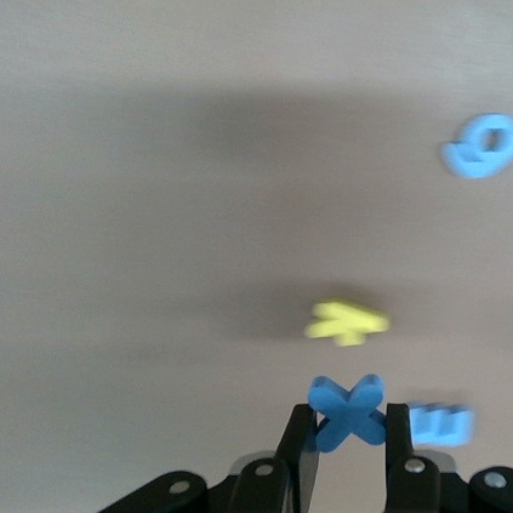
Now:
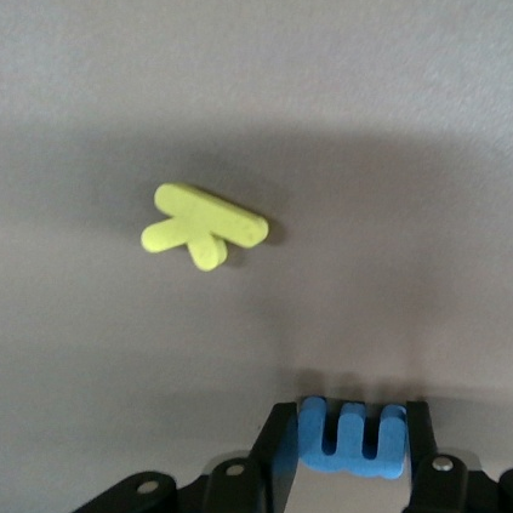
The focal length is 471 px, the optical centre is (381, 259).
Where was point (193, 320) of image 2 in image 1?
[337, 370]
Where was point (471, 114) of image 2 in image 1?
[497, 254]
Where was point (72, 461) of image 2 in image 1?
[262, 452]
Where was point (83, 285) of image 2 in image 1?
[271, 354]
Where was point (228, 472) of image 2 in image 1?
on the gripper
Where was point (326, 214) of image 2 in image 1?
[416, 309]
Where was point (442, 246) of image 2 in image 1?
[482, 323]
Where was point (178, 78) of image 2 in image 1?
[330, 242]
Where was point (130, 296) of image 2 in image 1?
[300, 359]
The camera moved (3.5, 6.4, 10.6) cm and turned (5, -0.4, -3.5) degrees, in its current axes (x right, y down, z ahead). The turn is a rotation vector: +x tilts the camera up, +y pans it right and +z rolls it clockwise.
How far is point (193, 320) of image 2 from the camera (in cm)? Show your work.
In image 1: (337, 370)
Lens distortion: small
Without the rotation = (337, 370) rotated by (-5, 0.4, 3.5) degrees = (331, 411)
Disparity in x = 331 - 193 = 138 px
Pixels from centre = 331 - 381 = -50 px
Depth = (focal length * move right - pixels from centre * move ahead) / disparity = (471 * 3.5 - (-50) * 10.6) / 138 = (1648.5 - (-530)) / 138 = 2178.5 / 138 = 15.8 cm
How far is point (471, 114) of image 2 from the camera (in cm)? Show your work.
In image 1: (497, 254)
Lens distortion: small
Without the rotation = (497, 254) rotated by (-5, 0.4, 3.5) degrees = (500, 302)
Disparity in y = 302 - 114 = 188 px
Pixels from centre = 302 - 259 = 43 px
Depth = (focal length * move down - pixels from centre * move ahead) / disparity = (471 * 6.4 - 43 * 10.6) / 188 = (3014.4 - 455.8) / 188 = 2558.6 / 188 = 13.6 cm
